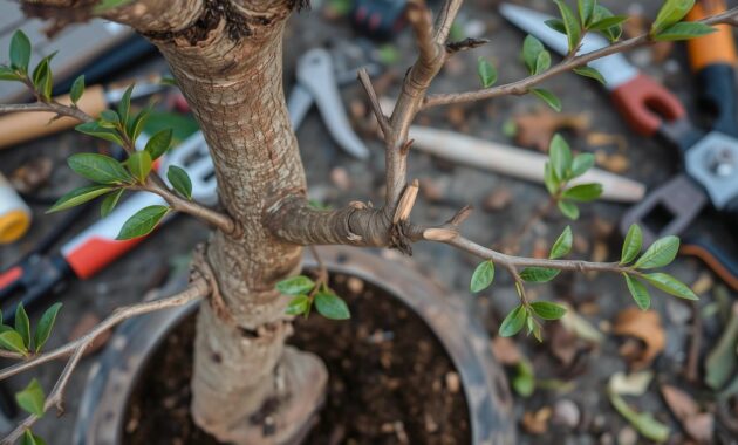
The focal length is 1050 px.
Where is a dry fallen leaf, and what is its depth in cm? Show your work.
Pixel: (546, 127)
Edges: (516, 134), (588, 118)
Size in pixels = √((588 - 516)² + (134 - 118)²) = 74 px
Physical size ≈ 5.7 cm
Distance = focal length · physical size / size in pixels = 1050 · 5.7 / 74 = 80.9 cm
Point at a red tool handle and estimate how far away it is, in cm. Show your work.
Pixel: (647, 104)
Edges: (613, 90), (684, 117)
Size in pixels = √((684 - 613)² + (117 - 90)²) = 76 px
Physical size ≈ 5.8 cm
Distance = focal length · physical size / size in pixels = 1050 · 5.8 / 76 = 80.1 cm
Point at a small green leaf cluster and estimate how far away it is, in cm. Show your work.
Pixel: (650, 262)
Edges: (629, 228), (680, 298)
Size in pixels = √((680 - 629)² + (298 - 228)²) = 87 px
Physical size ≈ 3.9 cm
Distance = focal length · physical size / size in pixels = 1050 · 3.9 / 87 = 47.1 cm
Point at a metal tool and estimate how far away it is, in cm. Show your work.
Pixel: (325, 100)
Edges: (302, 56), (359, 158)
Size in pixels = √((359 - 302)² + (158 - 56)²) = 117 px
Physical size ≈ 8.9 cm
Distance = focal length · physical size / size in pixels = 1050 · 8.9 / 117 = 79.9 cm
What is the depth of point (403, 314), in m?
0.66
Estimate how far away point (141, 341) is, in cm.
63.3
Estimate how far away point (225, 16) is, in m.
0.43
